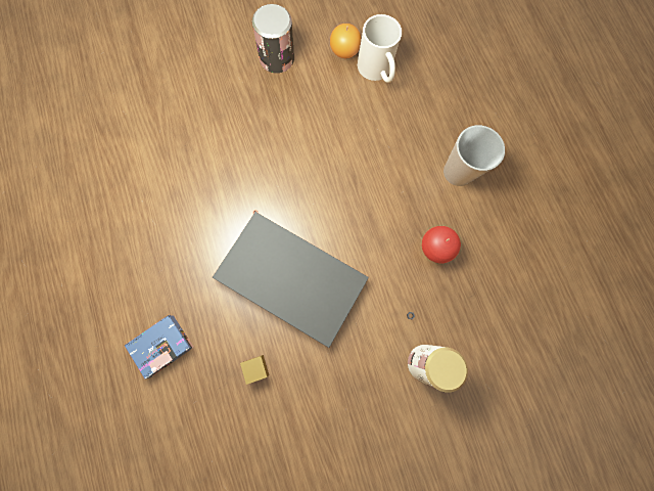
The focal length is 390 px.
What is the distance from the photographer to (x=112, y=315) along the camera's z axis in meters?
0.713

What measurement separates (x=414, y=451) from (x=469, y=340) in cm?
21.9

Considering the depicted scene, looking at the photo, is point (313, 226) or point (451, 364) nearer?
point (451, 364)

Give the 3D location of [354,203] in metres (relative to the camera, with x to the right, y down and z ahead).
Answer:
(0.053, -0.084, 0.775)

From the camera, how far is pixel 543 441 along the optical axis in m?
0.694

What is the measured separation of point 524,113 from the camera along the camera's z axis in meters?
0.832

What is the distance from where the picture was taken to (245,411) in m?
0.687

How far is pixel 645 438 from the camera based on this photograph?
2.302 ft

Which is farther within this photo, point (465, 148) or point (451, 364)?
point (465, 148)

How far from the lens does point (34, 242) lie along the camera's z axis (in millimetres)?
736

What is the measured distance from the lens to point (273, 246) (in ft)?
2.373

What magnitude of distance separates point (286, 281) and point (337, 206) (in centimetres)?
18.2

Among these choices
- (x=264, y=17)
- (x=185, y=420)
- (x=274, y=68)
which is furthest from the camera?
(x=274, y=68)

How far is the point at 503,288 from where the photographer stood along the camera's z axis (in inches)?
29.52

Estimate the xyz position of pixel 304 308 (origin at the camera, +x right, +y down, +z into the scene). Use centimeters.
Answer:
(-4.1, 11.2, 70.1)

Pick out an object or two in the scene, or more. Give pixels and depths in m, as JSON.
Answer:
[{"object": "cup", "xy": [475, 152], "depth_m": 0.763}, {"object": "cube", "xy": [254, 369], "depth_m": 0.668}, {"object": "box", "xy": [158, 346], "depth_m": 0.678}]

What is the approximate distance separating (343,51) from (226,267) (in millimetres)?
496

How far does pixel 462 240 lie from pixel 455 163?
0.153 meters
